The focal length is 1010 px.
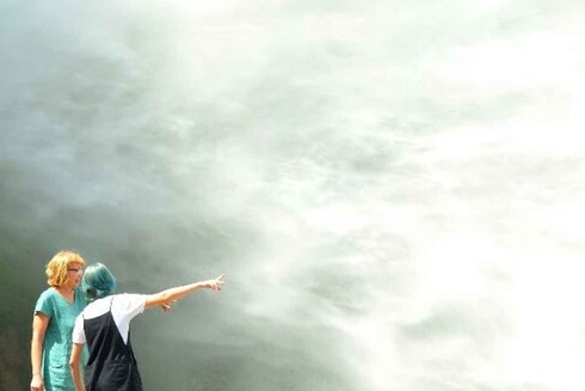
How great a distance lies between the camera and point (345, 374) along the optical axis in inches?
901

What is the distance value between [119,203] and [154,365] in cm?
392

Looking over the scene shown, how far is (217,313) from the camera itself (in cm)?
2270

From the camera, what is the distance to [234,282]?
2225 cm

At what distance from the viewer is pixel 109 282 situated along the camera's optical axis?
6.18m

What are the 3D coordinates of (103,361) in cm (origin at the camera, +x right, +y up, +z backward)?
(-115, -100, -618)

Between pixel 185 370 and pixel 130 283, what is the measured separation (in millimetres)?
2445

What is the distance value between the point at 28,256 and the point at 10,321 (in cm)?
202

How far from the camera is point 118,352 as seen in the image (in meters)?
6.18

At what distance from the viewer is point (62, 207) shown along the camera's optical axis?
69.3 feet

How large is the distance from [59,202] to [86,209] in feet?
2.01

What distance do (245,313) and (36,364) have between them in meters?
15.8

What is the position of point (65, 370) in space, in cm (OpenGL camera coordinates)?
(-151, -115, -676)

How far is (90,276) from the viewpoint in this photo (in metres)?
6.14

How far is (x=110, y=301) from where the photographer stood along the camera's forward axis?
6132 mm

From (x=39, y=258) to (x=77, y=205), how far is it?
52.4 inches

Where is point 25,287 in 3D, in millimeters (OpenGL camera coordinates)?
(-5195, -1787, -19832)

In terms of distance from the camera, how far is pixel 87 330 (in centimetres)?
620
